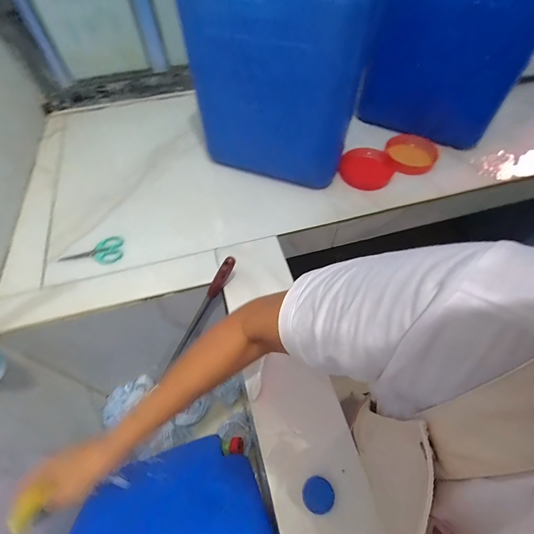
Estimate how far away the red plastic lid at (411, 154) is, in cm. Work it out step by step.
Edges: (384, 152), (438, 152)
Actual span ≈ 13.4 cm
Span in the image = 438 - 384 = 54 px
Focal length ≈ 310 px
Depth = focal length * actual span / span in the image = 310 * 13.4 / 54 = 76.9 cm
